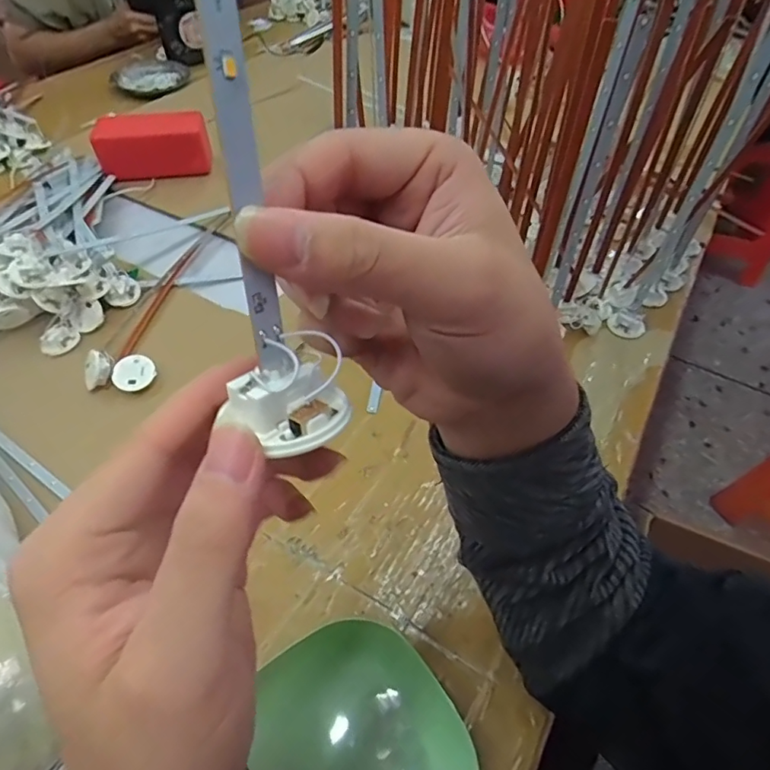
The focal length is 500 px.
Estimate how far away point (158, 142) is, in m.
0.699
